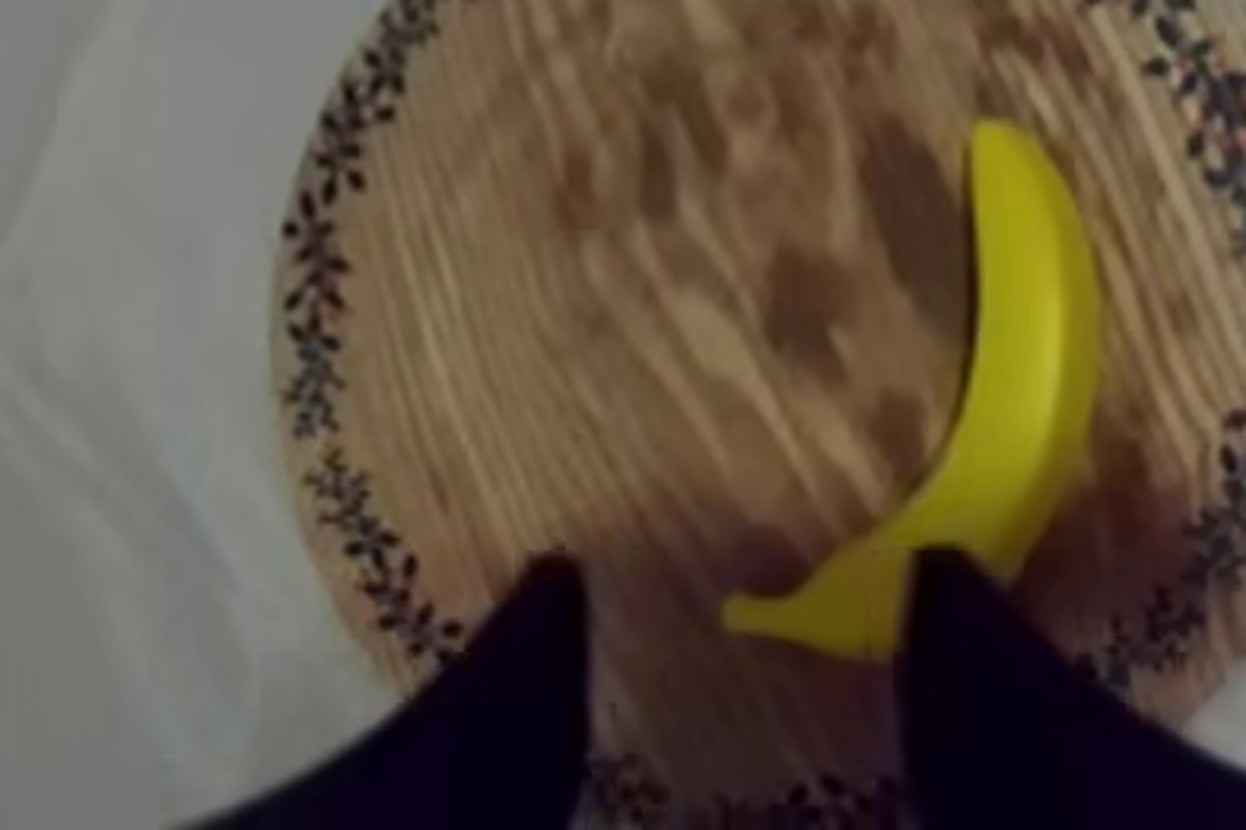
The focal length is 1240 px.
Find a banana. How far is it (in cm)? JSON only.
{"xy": [990, 494], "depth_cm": 31.9}
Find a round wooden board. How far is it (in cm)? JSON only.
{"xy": [624, 284], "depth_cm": 37.2}
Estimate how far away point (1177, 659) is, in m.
0.306
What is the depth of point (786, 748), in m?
0.339
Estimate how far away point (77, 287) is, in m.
0.448
